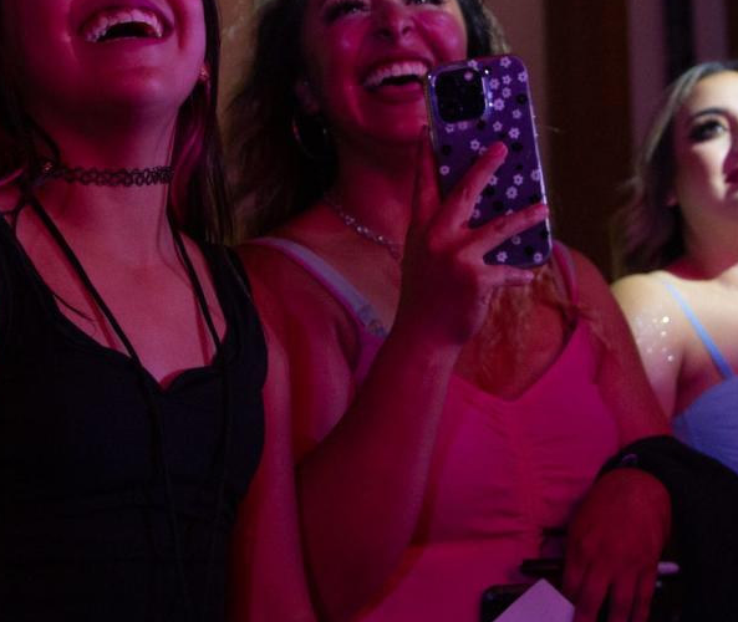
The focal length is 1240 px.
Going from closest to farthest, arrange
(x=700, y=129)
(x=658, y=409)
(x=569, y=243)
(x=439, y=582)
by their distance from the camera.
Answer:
(x=439, y=582) → (x=658, y=409) → (x=700, y=129) → (x=569, y=243)

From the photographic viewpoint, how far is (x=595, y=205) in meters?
2.57

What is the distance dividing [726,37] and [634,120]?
25 centimetres

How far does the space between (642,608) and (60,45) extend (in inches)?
19.8

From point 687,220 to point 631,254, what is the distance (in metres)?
0.10

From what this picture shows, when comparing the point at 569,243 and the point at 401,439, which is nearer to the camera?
the point at 401,439

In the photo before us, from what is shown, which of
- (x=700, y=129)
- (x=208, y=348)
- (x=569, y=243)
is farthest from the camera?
(x=569, y=243)

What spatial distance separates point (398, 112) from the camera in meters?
1.04

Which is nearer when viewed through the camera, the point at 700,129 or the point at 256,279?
the point at 256,279

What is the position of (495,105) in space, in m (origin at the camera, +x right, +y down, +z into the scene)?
(0.08, -0.14, 0.81)

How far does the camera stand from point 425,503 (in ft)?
2.93

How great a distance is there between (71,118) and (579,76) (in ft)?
6.76

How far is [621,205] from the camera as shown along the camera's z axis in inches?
100

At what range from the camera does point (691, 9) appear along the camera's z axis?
257 cm

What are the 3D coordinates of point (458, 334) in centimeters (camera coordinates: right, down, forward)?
(6, 1, 77)

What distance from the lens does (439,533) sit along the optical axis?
2.94 feet

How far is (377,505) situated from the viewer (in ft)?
2.59

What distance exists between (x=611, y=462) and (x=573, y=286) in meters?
0.19

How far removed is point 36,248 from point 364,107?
0.42m

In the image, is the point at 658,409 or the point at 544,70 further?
the point at 544,70

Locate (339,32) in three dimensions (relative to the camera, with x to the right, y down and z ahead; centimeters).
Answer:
(-3, -24, 108)

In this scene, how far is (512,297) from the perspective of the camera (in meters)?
1.01

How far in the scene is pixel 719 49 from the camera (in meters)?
2.50
